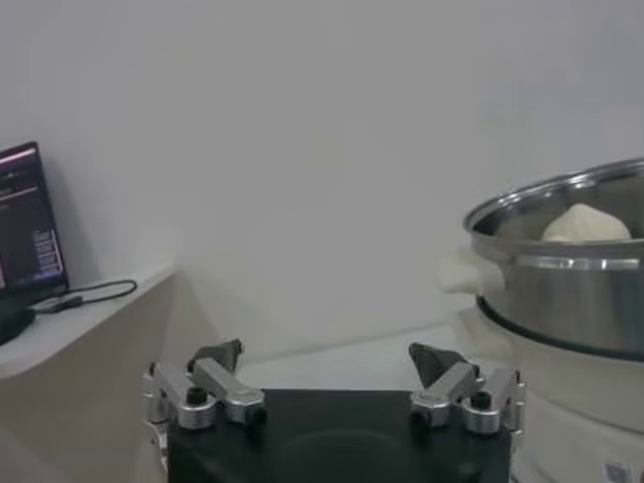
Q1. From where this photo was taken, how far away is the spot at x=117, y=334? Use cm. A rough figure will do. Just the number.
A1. 77

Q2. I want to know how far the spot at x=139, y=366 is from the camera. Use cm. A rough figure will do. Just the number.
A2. 78

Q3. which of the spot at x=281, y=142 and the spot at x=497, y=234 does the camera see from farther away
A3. spot at x=281, y=142

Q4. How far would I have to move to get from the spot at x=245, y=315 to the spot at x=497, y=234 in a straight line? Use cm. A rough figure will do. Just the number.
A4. 46

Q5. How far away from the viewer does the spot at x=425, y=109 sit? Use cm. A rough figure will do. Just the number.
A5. 64

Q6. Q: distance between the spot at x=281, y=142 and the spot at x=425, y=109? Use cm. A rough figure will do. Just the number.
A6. 22

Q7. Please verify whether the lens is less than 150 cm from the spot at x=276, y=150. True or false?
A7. True.

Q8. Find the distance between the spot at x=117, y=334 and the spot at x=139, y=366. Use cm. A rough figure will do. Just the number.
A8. 7

